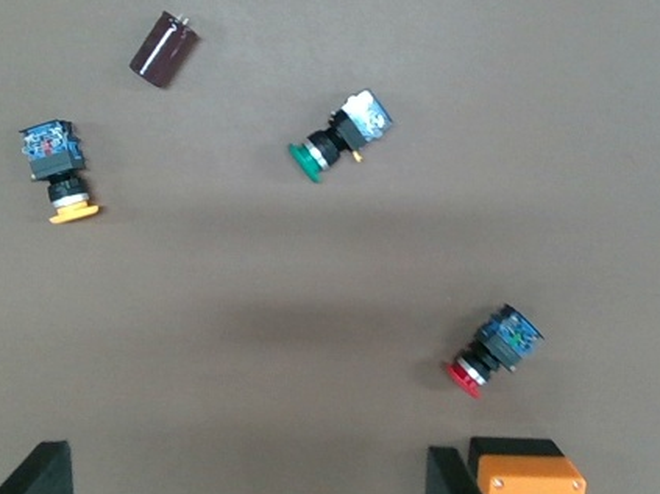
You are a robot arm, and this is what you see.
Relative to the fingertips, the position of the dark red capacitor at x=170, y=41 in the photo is higher.
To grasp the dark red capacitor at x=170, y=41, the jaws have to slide left.
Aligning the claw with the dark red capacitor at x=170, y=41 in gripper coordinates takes 0.080m to the left and 0.175m up.
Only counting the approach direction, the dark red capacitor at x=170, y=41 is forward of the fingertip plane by 0.316m.
